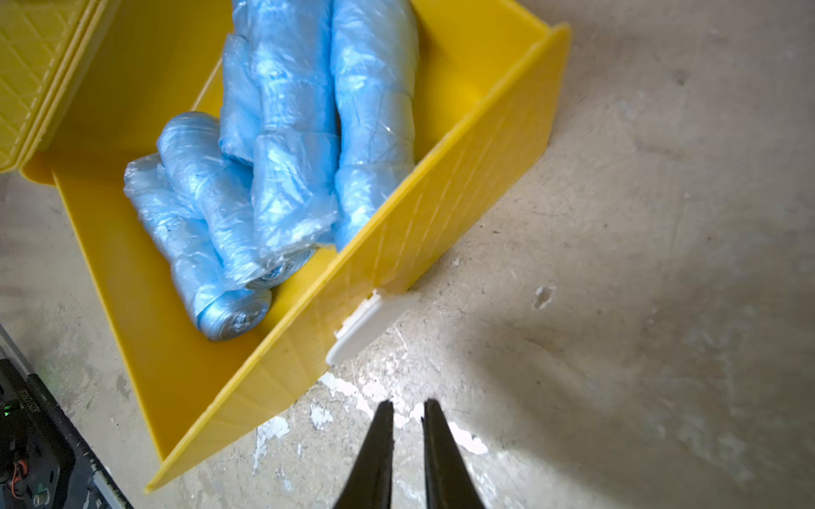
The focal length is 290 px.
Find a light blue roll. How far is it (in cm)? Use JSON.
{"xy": [375, 45], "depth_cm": 10.5}
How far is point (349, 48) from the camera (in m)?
0.11
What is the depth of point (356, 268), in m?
0.08
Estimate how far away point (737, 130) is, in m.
0.10
